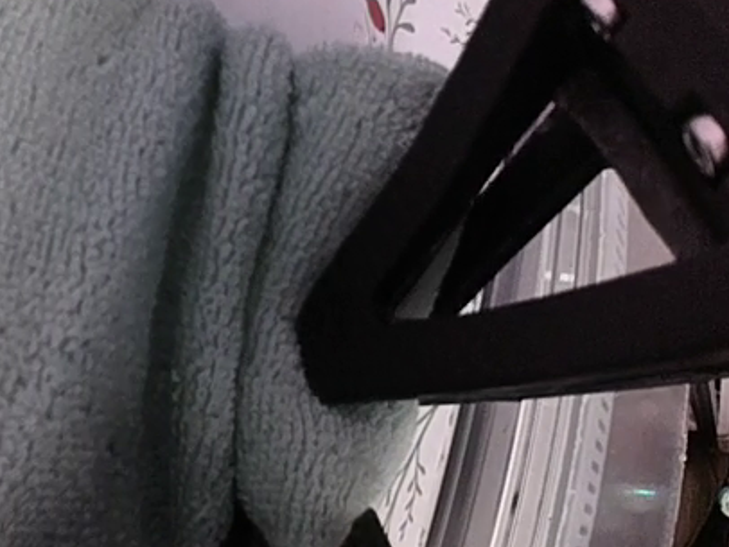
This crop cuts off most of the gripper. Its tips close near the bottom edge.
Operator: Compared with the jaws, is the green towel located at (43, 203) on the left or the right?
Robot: left
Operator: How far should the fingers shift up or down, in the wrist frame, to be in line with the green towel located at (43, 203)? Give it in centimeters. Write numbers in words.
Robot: six centimetres up
